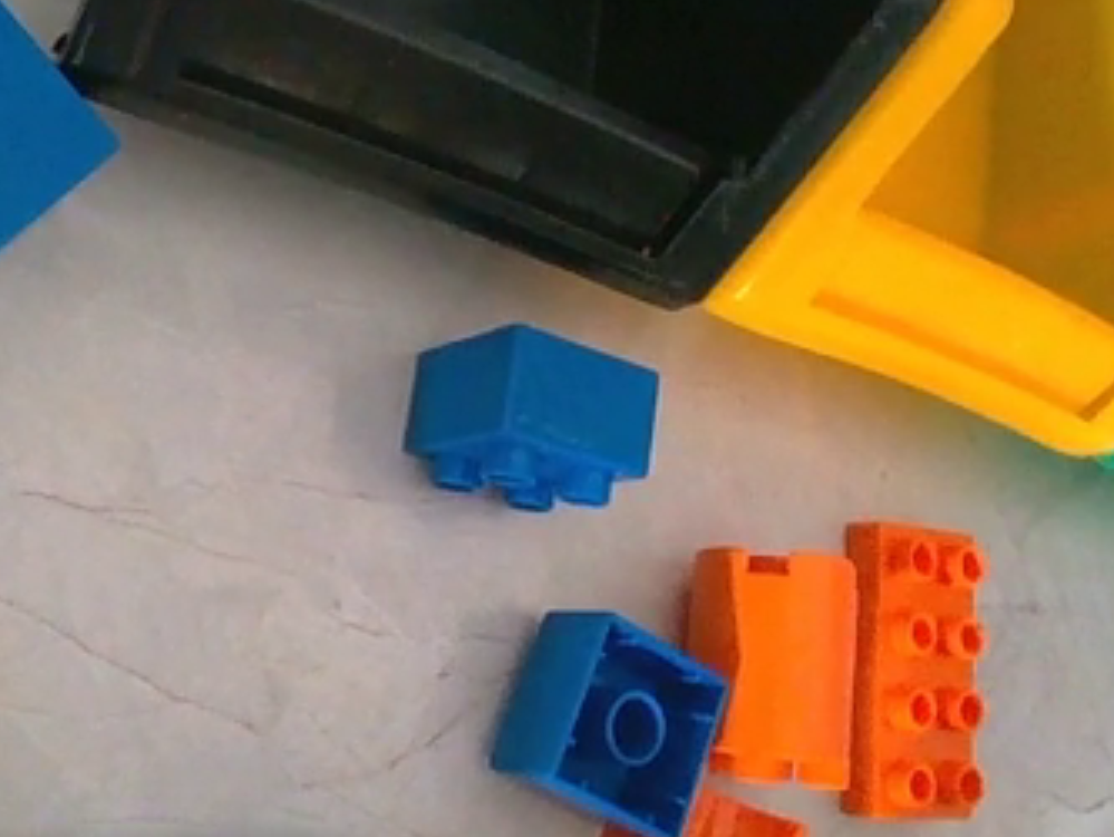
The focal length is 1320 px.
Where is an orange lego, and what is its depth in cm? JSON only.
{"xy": [918, 634], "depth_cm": 28.6}
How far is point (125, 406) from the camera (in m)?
0.214
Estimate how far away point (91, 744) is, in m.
0.206
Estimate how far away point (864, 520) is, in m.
0.297
